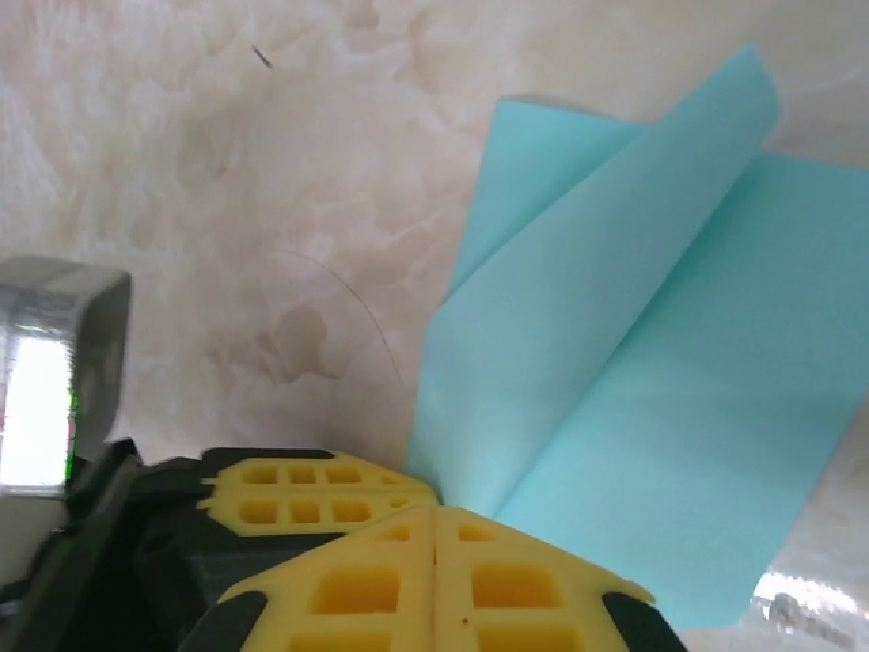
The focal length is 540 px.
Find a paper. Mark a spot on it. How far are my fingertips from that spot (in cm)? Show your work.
Where the fingertips would meet: at (438, 533), depth ≈ 9.3 cm
Paper: at (644, 381), depth ≈ 12.3 cm
Ahead = object depth - fingertip depth = 12.3 - 9.3 = 3.0 cm
Right of the fingertips ≈ 4.8 cm
Down from the fingertips ≈ -2.4 cm
Total distance = √(ahead² + right² + down²) = √(3.0² + 4.8² + (-2.4)²) = 6.1 cm
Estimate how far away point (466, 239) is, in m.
0.146
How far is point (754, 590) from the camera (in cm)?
11.4
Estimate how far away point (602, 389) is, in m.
0.129
